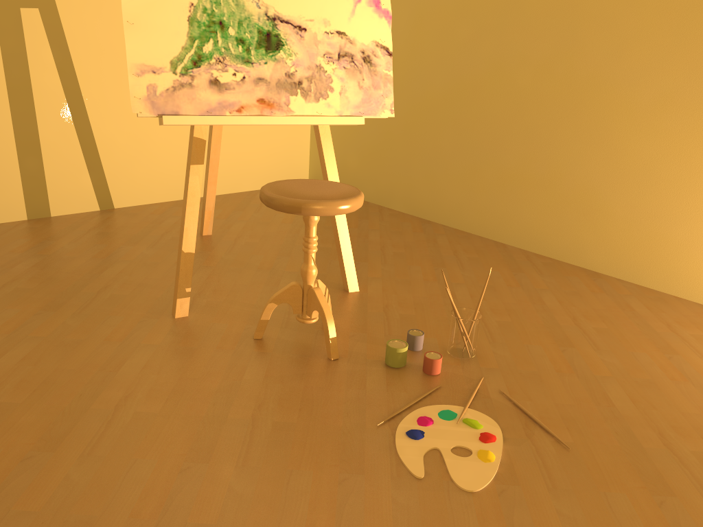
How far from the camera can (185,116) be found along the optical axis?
7.00ft

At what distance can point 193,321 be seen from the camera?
2280 millimetres

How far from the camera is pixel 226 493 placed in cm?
143

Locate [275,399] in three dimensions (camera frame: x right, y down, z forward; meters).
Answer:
(-0.23, 0.41, 1.82)

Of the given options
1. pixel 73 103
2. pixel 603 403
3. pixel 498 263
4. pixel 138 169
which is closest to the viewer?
pixel 603 403

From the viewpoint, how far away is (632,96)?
282 centimetres

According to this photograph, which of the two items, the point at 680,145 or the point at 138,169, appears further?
the point at 138,169

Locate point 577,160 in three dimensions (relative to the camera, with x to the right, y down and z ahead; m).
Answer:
(1.14, -0.52, 3.07)

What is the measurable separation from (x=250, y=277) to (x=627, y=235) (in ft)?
5.96

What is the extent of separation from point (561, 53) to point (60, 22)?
8.47 feet

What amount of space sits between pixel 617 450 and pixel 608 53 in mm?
1969

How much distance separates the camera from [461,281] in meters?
2.85

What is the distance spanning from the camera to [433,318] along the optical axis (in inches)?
96.3

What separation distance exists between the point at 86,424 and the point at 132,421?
118 millimetres

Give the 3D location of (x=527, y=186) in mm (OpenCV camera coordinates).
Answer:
(956, -415, 3305)

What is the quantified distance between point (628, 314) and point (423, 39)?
2.00 meters

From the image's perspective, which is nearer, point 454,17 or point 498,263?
point 498,263

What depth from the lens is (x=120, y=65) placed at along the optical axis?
3.45 meters

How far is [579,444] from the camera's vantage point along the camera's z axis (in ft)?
5.57

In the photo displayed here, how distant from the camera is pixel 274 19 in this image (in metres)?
2.26

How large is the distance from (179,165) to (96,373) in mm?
2234

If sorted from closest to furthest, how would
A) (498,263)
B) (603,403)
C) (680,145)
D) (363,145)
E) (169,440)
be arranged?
(169,440)
(603,403)
(680,145)
(498,263)
(363,145)

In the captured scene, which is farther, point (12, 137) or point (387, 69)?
point (12, 137)
